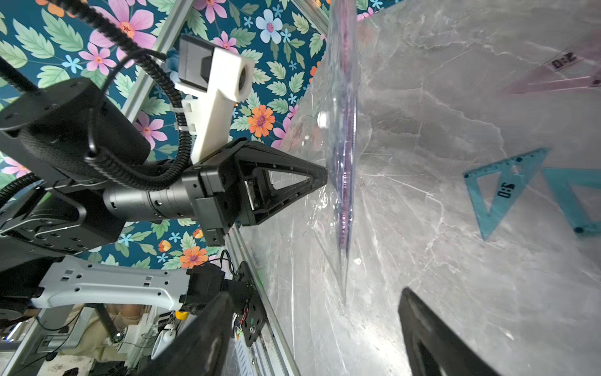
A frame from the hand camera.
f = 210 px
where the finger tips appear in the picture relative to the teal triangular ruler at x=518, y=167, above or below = below
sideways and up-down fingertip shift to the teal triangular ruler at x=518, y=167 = 221 mm to the right, 1 mm up
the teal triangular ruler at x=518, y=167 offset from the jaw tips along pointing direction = 147 mm
